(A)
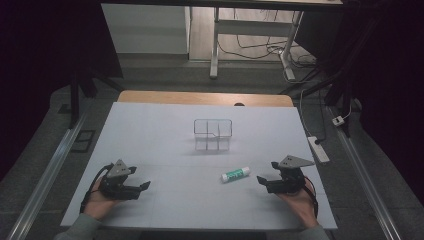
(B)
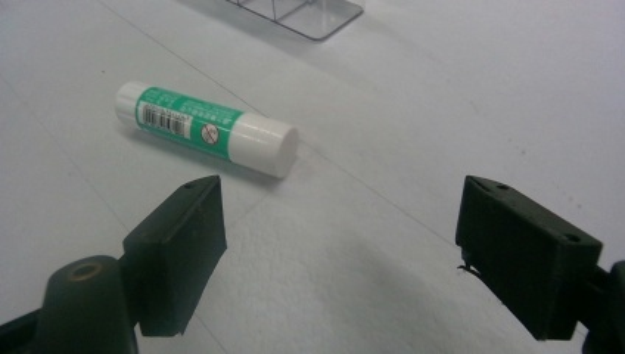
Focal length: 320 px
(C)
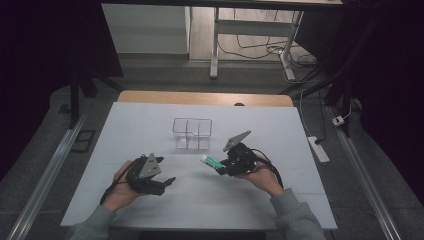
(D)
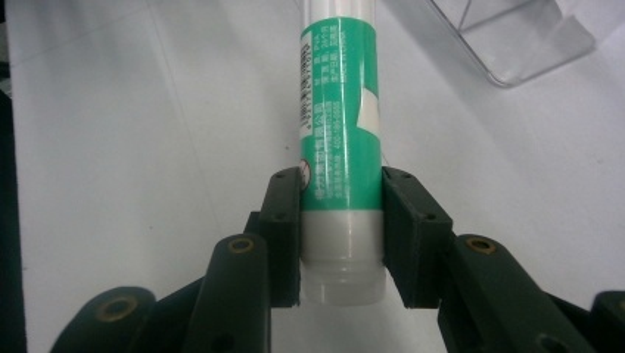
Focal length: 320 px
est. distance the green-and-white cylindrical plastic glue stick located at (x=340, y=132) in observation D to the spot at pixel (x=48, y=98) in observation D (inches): 8.8
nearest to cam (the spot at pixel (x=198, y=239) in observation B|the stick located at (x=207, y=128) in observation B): spot at pixel (x=198, y=239) in observation B
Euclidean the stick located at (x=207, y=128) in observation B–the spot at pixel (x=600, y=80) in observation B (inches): 9.3
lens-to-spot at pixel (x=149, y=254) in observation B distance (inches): 2.5
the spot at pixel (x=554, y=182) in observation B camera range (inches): 6.2
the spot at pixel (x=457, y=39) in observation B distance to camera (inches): 8.9
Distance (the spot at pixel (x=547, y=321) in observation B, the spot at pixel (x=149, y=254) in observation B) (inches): 3.3
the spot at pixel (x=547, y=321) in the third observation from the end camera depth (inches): 2.6
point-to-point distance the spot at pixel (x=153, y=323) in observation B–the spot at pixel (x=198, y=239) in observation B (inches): 0.8
